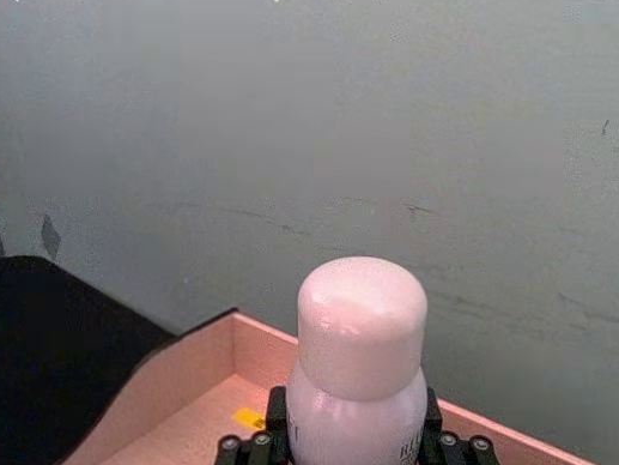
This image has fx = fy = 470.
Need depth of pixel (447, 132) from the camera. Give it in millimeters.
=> 303 mm
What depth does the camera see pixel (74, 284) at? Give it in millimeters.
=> 701 mm
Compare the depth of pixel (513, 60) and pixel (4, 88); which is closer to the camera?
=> pixel (513, 60)
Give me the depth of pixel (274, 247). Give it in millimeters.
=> 435 mm
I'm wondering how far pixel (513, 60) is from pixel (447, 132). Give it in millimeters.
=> 56 mm
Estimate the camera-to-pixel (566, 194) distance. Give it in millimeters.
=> 266 mm
